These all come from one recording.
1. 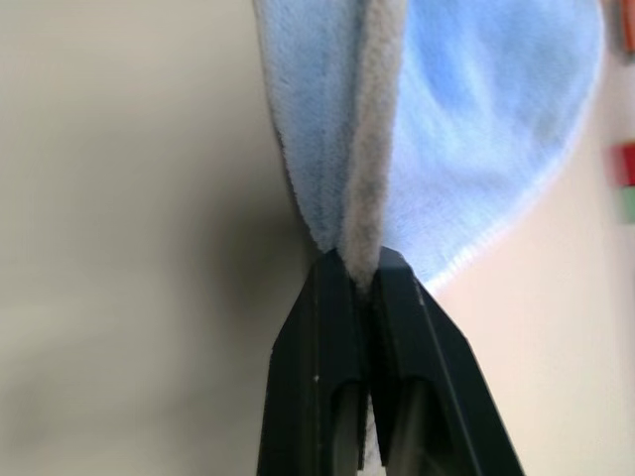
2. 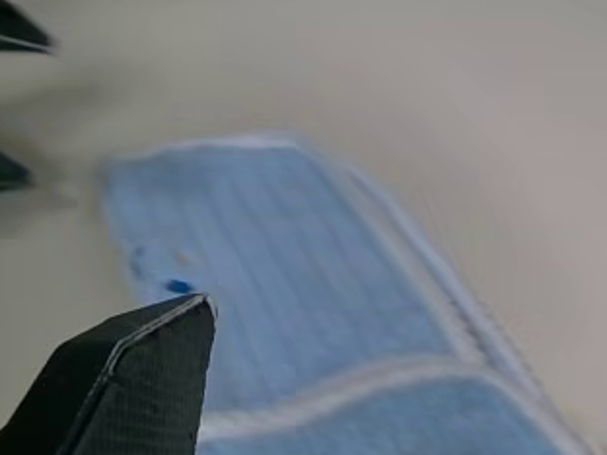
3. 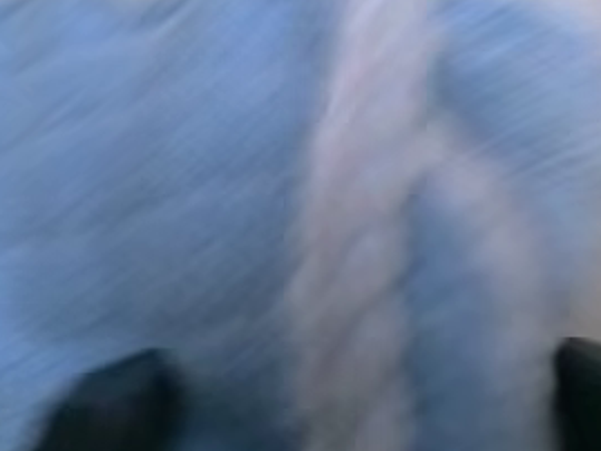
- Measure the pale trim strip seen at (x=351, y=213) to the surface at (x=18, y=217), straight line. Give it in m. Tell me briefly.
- 0.053 metres or so.
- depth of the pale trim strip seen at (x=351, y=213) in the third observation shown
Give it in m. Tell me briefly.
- It's 0.083 metres away.
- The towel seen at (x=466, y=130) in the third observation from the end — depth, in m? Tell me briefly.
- Roughly 0.128 metres from the viewpoint.
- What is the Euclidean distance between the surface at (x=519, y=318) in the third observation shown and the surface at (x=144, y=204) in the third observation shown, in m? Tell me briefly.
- That's roughly 0.046 metres.
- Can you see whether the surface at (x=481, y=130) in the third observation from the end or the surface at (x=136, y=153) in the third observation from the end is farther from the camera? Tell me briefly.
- The surface at (x=481, y=130) in the third observation from the end is deeper.
